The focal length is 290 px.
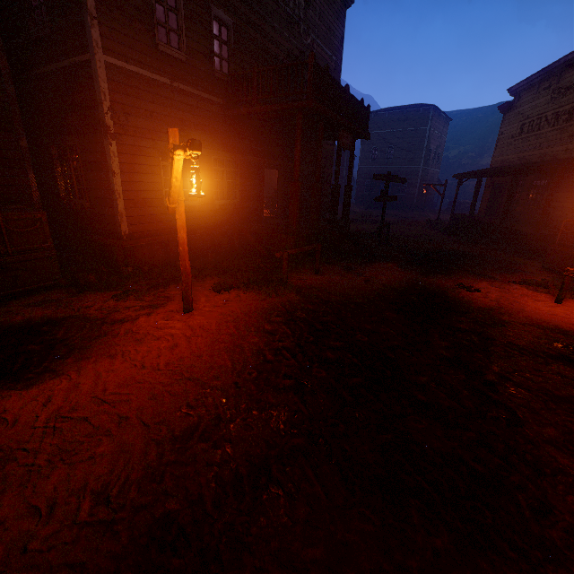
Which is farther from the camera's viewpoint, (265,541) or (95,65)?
(95,65)

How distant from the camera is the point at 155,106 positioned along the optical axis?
748 cm

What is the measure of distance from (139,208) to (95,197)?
1151mm

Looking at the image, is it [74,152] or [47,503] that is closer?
[47,503]

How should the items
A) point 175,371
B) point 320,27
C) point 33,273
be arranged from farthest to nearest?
point 320,27
point 33,273
point 175,371

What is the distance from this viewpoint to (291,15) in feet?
38.0

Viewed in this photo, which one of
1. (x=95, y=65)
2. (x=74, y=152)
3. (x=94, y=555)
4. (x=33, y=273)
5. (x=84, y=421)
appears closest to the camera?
(x=94, y=555)

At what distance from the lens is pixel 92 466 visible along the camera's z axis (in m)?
2.71

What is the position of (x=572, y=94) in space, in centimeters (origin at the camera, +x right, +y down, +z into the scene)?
(1352, -911, 1359)

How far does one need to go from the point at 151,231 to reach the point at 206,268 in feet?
6.13

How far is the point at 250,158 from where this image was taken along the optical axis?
11.1 meters

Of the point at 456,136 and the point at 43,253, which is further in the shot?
the point at 456,136

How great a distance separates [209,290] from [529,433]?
6.39m

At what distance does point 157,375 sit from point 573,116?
20080 millimetres

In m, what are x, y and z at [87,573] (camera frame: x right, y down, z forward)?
(-1.38, 1.99, 1.99)

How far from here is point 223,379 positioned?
3.99m

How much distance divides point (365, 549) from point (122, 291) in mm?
6652

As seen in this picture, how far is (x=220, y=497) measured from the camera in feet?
8.21

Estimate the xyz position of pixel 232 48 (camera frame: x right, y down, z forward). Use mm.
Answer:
(-1747, -7668, 9242)

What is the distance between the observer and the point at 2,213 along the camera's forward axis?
19.6 ft

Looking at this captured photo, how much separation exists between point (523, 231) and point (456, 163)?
49.0 meters

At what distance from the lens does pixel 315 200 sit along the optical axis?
10719mm

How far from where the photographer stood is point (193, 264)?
9.05 m
